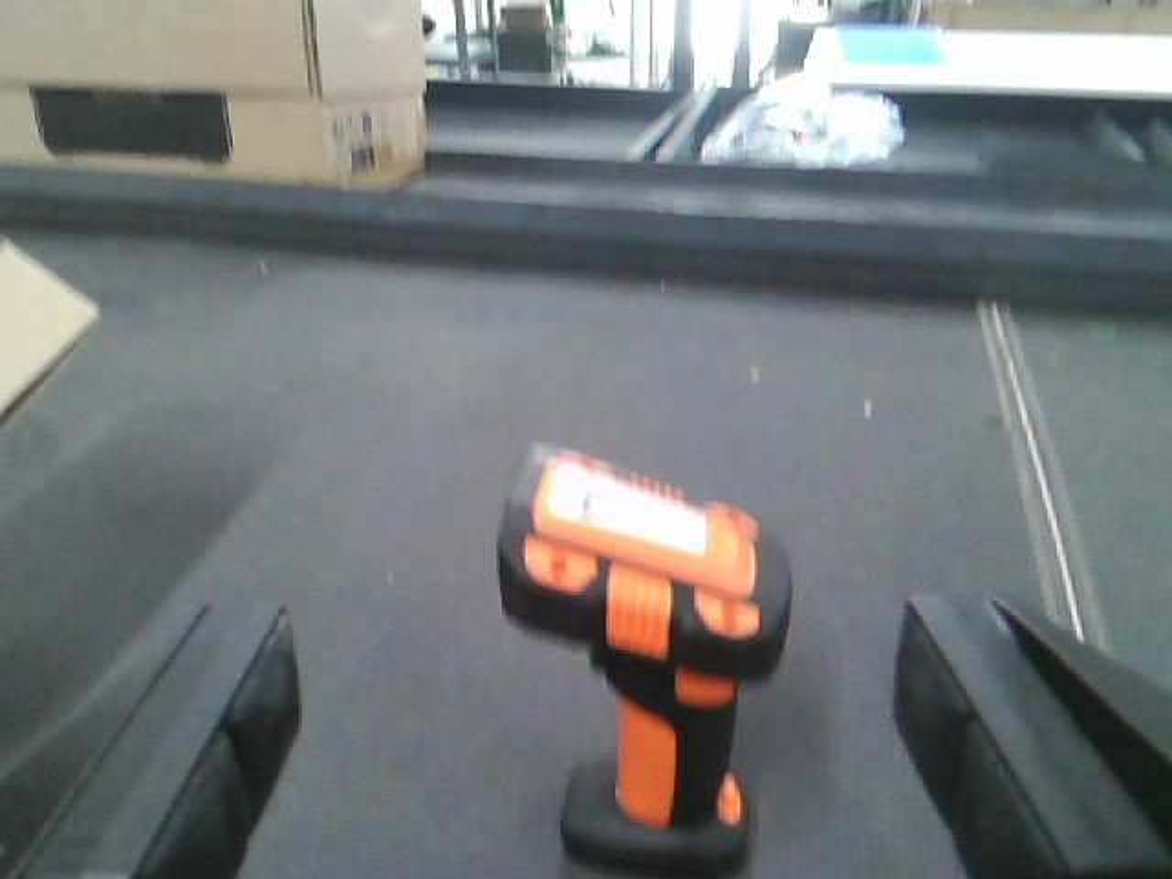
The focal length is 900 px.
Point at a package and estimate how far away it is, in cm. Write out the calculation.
Location: (213, 136)
Edge pixels: (212, 174), (213, 95)
Span in pixels = sqrt((213 - 212)^2 + (174 - 95)^2) = 79 px
Real span: about 8.9 cm
Distance = focal length * real span / span in pixels = 900 * 8.9 / 79 = 101.4 cm
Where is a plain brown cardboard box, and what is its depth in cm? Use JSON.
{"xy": [46, 315], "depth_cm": 47.0}
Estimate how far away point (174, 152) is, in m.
1.052
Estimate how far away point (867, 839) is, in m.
0.400
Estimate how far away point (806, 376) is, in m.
0.751
